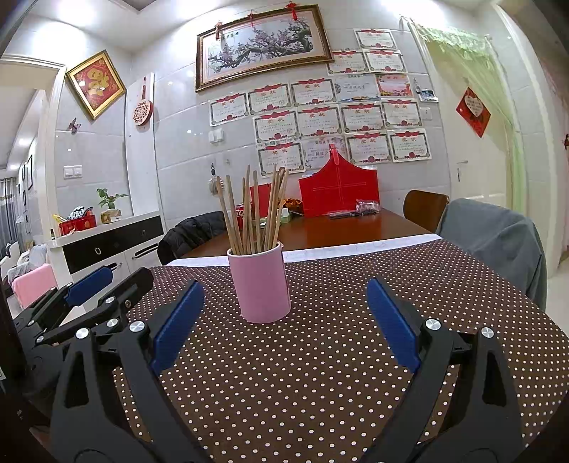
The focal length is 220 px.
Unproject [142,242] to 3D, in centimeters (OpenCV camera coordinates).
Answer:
(-98.6, 15.7, 127.6)

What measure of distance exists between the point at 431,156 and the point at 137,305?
1.605 meters

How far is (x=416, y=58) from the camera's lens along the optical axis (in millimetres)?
1032

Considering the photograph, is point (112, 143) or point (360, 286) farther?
point (112, 143)

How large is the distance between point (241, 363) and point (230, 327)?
8.0 centimetres

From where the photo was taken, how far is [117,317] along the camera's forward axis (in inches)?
3.35

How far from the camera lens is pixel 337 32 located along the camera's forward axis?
42.82 inches

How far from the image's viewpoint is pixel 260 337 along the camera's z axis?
26.6cm

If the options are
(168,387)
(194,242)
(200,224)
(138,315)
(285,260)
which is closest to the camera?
(168,387)

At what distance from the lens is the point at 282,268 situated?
312mm

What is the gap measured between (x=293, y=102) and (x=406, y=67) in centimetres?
85.0

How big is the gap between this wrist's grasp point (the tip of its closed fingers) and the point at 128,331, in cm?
9.3

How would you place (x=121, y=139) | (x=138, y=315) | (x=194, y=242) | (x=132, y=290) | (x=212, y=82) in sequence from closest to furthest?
(x=132, y=290)
(x=138, y=315)
(x=194, y=242)
(x=212, y=82)
(x=121, y=139)

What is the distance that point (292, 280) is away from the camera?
0.433 meters

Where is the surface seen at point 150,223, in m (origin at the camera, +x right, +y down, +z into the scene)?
(-0.980, 0.034, 1.386)

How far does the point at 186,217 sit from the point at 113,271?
0.673 metres

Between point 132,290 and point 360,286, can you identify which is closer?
point 132,290

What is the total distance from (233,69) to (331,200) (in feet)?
3.671

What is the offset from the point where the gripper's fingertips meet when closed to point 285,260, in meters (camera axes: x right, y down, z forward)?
(-0.003, 0.068, 0.420)

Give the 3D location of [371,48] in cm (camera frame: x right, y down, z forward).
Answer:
(58.1, -115.7, 107.8)

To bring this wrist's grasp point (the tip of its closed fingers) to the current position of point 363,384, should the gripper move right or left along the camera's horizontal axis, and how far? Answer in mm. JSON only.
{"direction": "right", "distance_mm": 75}

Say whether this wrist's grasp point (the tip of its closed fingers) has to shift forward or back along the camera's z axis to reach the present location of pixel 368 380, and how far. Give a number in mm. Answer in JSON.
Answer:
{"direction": "forward", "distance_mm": 34}

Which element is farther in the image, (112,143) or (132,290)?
(112,143)

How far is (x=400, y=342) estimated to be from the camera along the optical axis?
0.067m

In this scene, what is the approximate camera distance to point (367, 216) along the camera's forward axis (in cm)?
94.9

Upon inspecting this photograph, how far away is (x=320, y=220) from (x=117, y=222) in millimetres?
1207

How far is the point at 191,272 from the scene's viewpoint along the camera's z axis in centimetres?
54.6
